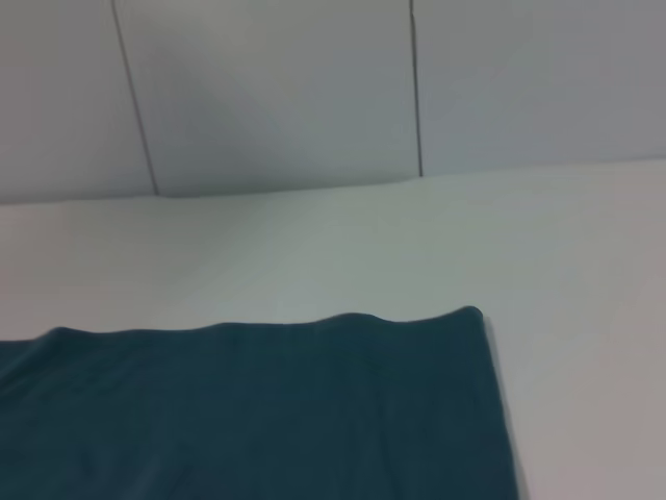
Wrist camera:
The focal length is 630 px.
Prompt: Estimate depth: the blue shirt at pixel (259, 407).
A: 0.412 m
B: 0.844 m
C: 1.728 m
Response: A

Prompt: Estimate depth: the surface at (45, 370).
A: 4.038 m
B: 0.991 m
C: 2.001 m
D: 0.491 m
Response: D

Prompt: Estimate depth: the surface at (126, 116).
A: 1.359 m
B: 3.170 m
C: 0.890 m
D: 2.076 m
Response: C

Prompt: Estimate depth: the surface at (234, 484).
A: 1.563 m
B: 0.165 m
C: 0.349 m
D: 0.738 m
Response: C

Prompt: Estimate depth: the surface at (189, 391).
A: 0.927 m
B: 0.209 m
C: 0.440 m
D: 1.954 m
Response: C

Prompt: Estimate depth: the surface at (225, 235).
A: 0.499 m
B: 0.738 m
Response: B

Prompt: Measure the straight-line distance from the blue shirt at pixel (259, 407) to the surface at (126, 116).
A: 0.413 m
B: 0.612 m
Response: B

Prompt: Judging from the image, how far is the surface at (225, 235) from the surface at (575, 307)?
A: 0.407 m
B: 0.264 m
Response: A

